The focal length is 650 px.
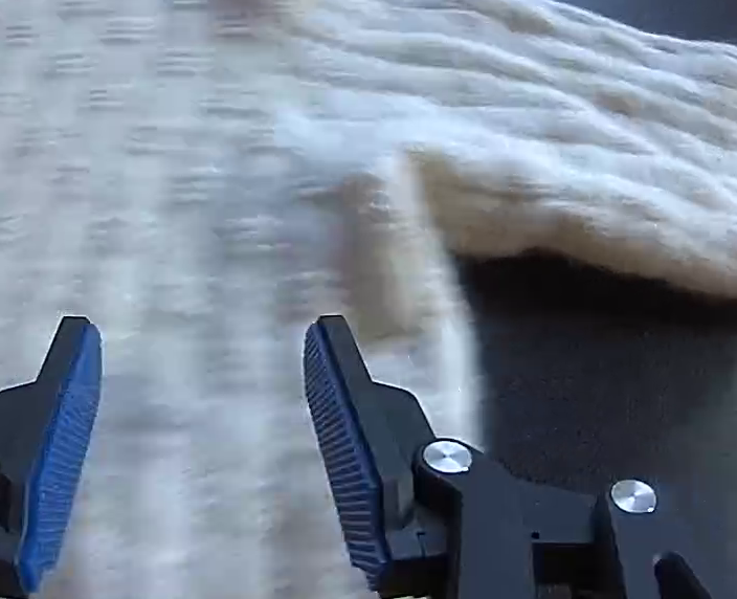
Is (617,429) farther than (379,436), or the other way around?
(617,429)

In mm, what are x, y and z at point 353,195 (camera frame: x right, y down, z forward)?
(-4, -27, 166)

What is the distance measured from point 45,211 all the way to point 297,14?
0.366 feet

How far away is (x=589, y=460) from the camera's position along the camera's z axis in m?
0.150

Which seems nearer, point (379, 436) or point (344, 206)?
point (379, 436)

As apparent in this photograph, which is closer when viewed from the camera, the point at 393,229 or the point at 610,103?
the point at 393,229

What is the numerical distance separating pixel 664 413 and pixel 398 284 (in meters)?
0.081

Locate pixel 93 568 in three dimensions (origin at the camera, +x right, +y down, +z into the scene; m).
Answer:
(-0.053, 0.060, 0.120)

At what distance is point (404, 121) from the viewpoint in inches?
7.26

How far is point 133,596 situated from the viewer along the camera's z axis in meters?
0.119

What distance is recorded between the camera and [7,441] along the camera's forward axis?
0.075 meters

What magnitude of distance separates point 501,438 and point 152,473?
80 mm

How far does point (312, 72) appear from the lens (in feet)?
0.654

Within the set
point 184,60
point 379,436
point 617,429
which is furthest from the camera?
point 184,60

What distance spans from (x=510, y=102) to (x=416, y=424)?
13.4cm

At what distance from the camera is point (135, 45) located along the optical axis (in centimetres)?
19.9

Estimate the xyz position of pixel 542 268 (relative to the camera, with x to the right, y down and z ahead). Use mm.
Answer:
(48, -7, 173)

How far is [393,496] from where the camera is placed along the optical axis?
0.262ft

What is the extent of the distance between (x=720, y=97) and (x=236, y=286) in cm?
18.5

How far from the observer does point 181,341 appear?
14.9 centimetres

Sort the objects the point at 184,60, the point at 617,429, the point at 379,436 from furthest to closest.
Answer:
the point at 184,60 > the point at 617,429 > the point at 379,436

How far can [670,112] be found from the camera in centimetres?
19.9

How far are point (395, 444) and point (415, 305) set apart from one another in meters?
0.068
